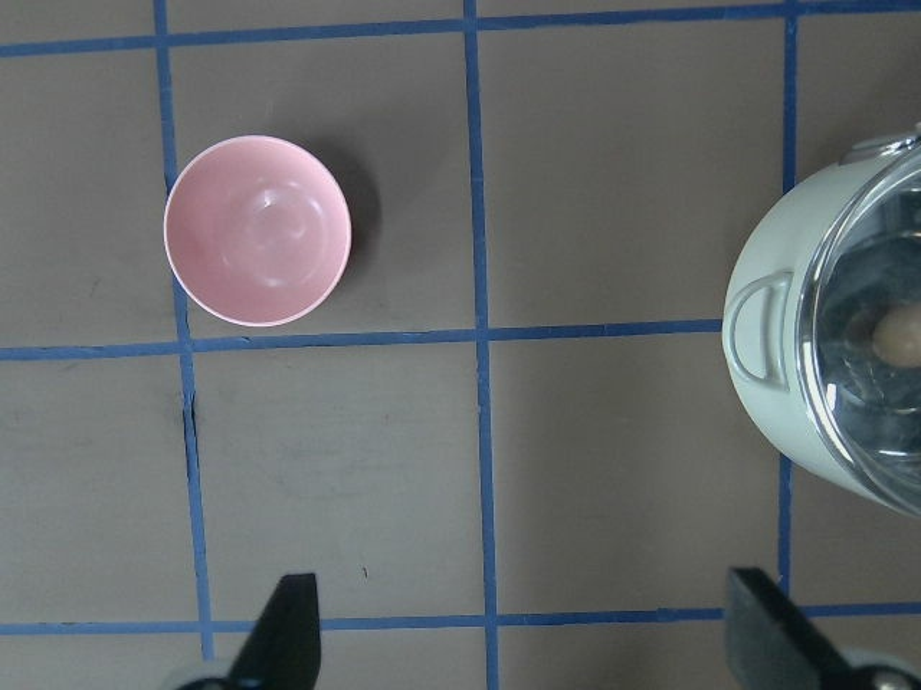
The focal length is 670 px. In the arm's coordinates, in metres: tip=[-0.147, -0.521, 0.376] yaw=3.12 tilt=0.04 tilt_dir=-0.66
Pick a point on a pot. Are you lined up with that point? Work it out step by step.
Pot: pixel (832, 258)
Where the gripper would land: (496, 381)
Gap right in the image ≈ 0.192 m
Gap up in the image ≈ 0.089 m
Image right, in the arm's axes = (cos(yaw), sin(yaw)) = (cos(3.12), sin(3.12)) = (-1.000, 0.022)
Image up, in the arm's axes = (-sin(yaw), cos(yaw)) = (-0.022, -1.000)
Move = gap right * image right + gap up * image up = 0.192 * (-1.000, 0.022) + 0.089 * (-0.022, -1.000) = (-0.194, -0.085) m
Target = tip + move = (-0.147, -0.521) + (-0.194, -0.085) = (-0.341, -0.606) m
Distance to move = sqrt((-0.194)^2 + (-0.085)^2) = 0.212 m
Lined up (within 0.02 m)? 0.212 >= 0.02, so no
